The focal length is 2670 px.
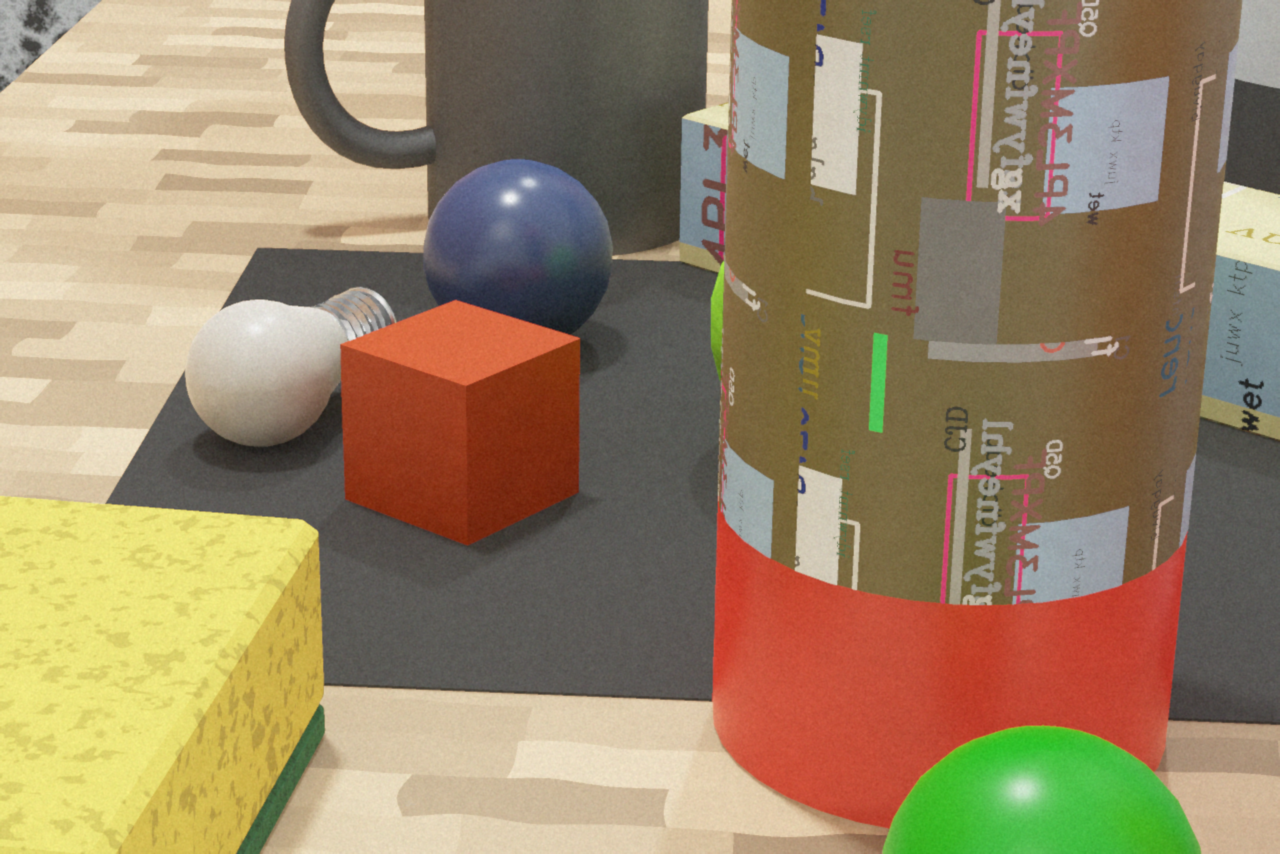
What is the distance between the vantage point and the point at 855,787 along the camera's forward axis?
416 mm

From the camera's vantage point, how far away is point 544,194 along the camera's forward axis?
0.58m

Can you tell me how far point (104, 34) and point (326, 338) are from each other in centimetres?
35.0

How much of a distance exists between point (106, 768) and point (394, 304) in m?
0.29

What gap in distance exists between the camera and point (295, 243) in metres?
0.67

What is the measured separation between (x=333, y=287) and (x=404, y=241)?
0.04 meters

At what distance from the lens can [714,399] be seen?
0.58 meters

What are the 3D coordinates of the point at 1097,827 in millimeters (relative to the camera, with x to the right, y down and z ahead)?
(59, 52, 343)

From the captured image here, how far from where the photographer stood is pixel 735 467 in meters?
0.42

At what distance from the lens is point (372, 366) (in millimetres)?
512

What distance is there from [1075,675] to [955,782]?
6.1 centimetres

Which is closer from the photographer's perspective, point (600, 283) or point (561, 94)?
point (600, 283)

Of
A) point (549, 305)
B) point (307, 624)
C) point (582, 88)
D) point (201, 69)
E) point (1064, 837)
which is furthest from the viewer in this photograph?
point (201, 69)

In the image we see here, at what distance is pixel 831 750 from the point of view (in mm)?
416

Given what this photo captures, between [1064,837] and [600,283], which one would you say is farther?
[600,283]

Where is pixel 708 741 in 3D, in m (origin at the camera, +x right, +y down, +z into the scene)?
(0.011, 0.052, 0.442)

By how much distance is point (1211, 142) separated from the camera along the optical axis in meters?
0.39
